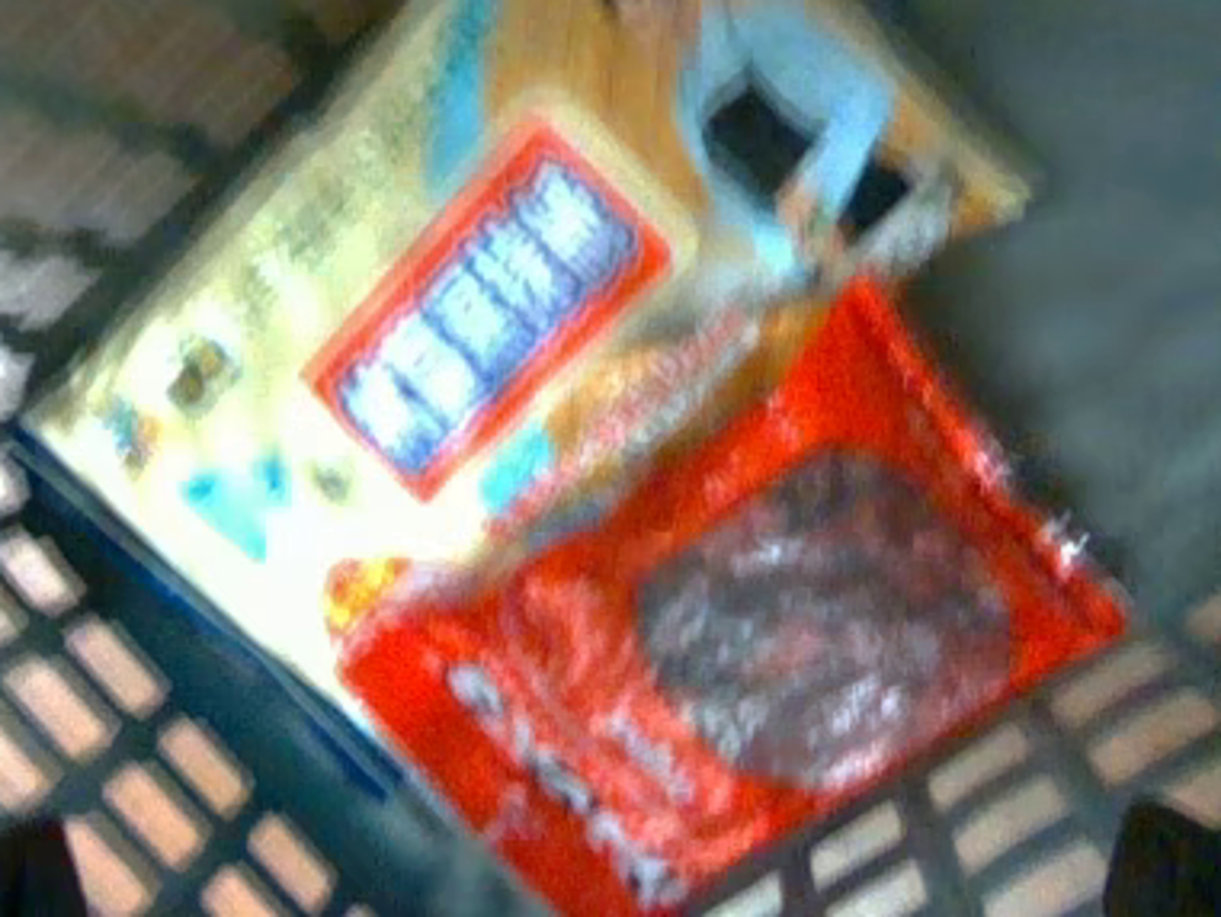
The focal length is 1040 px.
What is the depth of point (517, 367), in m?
0.242
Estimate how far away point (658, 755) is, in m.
0.276
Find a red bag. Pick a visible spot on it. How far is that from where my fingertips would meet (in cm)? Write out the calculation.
Where the fingertips would meet: pixel (591, 864), depth ≈ 9.5 cm
Red bag: pixel (645, 700), depth ≈ 27.3 cm
Forward = object depth − fingertip depth = 27.3 − 9.5 = 17.8 cm
Right of the fingertips ≈ 1.2 cm
Down from the fingertips ≈ 2.0 cm
Total distance = √(forward² + right² + down²) = √(17.8² + 1.2² + 2.0²) = 18.0 cm
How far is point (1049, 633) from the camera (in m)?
0.258
